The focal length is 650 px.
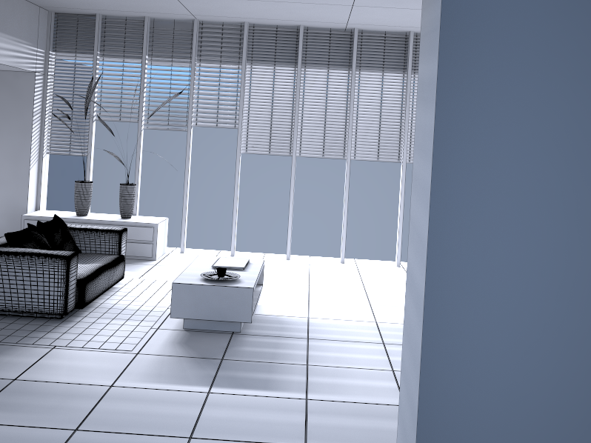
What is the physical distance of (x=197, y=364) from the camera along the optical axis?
466 cm

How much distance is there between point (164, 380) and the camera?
435 centimetres

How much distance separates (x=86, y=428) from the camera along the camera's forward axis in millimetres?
3630

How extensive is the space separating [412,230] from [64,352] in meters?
3.33

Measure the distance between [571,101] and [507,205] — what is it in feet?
1.39

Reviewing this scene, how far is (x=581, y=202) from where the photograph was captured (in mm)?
2264

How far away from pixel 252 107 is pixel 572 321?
660 centimetres

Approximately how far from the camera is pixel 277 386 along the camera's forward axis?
172 inches

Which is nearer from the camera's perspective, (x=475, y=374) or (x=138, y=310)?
(x=475, y=374)

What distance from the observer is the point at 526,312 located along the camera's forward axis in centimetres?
232

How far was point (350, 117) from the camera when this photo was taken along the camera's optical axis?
8347 millimetres

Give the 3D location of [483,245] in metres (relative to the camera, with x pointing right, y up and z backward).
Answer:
(0.65, -0.08, -2.29)

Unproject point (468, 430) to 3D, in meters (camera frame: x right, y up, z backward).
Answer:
(0.60, -0.71, -2.38)

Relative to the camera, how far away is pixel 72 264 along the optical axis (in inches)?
212

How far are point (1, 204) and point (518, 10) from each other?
7.64 meters

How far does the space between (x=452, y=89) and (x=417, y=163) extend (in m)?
0.30

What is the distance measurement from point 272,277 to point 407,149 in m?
2.53

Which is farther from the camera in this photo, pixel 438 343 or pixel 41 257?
pixel 41 257

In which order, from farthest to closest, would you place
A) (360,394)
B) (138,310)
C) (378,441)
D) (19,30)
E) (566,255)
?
(19,30) > (138,310) > (360,394) > (378,441) > (566,255)

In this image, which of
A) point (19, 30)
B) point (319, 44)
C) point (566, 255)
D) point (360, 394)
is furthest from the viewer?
point (319, 44)

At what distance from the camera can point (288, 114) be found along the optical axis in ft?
27.9

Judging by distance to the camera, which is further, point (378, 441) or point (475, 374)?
point (378, 441)

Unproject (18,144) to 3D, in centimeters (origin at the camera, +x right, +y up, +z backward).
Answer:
(-351, 97, -824)
